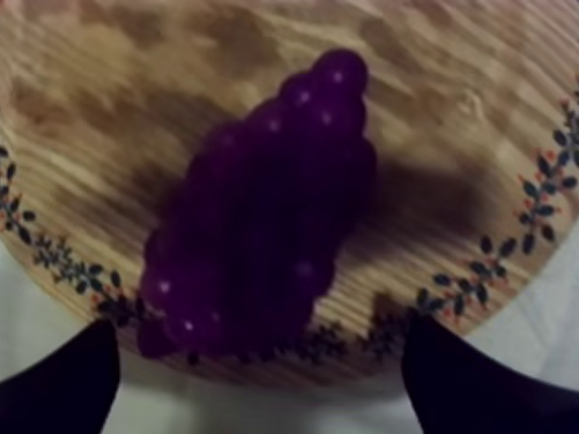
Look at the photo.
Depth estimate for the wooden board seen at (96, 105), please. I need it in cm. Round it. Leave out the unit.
19
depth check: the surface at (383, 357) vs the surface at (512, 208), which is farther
surface at (383, 357)
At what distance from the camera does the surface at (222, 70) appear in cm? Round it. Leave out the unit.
18
